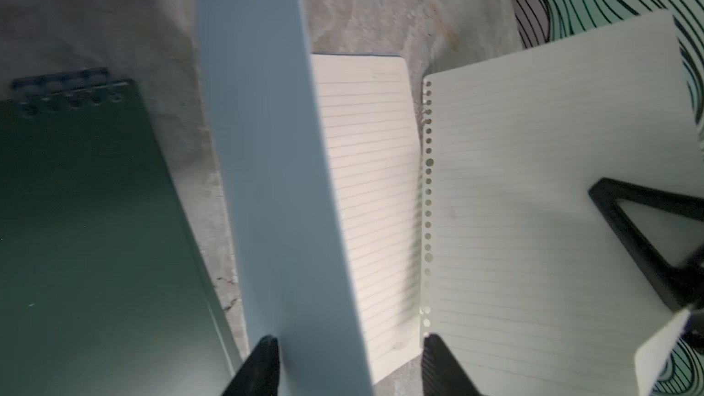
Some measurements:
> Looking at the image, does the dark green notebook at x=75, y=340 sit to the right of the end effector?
No.
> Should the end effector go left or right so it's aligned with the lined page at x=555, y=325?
right
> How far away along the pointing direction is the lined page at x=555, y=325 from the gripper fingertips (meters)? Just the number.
0.089
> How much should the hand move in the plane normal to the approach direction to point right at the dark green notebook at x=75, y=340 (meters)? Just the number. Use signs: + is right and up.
[-0.149, -0.064]
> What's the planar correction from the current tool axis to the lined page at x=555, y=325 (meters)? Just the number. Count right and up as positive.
[0.149, -0.105]
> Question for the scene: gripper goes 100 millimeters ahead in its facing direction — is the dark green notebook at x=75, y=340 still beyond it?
No.
